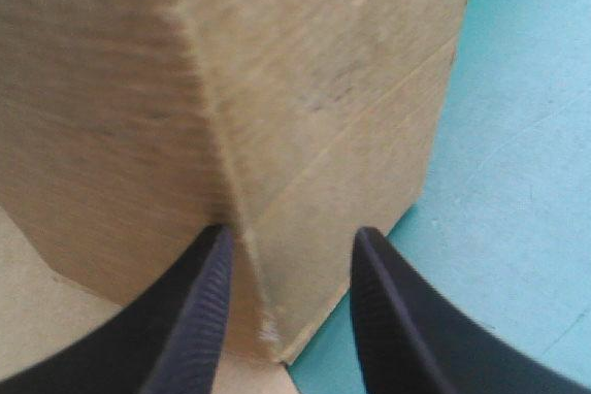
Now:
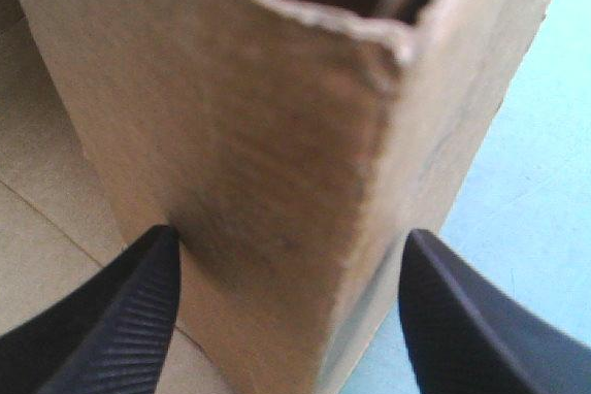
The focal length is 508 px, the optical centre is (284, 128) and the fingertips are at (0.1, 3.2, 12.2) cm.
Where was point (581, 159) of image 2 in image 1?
out of view
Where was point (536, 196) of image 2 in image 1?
[559, 117]
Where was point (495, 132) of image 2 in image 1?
[516, 60]
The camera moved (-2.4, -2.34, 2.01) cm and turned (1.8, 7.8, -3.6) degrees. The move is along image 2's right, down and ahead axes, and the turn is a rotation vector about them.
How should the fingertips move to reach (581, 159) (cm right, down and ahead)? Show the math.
Match in image 1: out of view, so can't triangulate
Depth by eye: about 27.2 cm
Right of the camera: about 15.7 cm
Down from the camera: about 1.6 cm
From the fingertips = (right, down, depth) - fingertips = (15.7, 1.6, 27.2) - (0.1, 3.2, 12.2) = (15.6, -1.6, 15.0) cm
Would closing now pinch that exact spot? no
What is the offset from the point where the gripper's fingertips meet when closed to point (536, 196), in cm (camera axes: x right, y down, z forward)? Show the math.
Match in image 1: (559, 117)
Lens distortion: small
With the camera's turn undone = (559, 117) rotated by (-1.8, -7.8, 3.6) degrees = (475, 147)
Shift in x = 475 - 536 = -61 px
Pixels from centre = 475 - 284 = 191 px
Depth = (focal length * move right - pixels from centre * move ahead) / shift = (508 * (-2.4) - 191 * 2.01) / (-61) = (-1219.2 - 383.91) / (-61) = -1603.11 / (-61) = 26.3 cm
Right of the camera = (x - centre x) * depth / focal length = (536 - 284) * 26.3 / 508 = 13.0 cm
Down from the camera = (y - centre y) * depth / focal length = (196 - 128) * 26.3 / 508 = 3.5 cm
From the fingertips = (right, down, depth) - fingertips = (13.0, 3.5, 26.3) - (0.1, 3.2, 12.2) = (12.9, 0.3, 14.1) cm
Would closing now pinch that exact spot? no
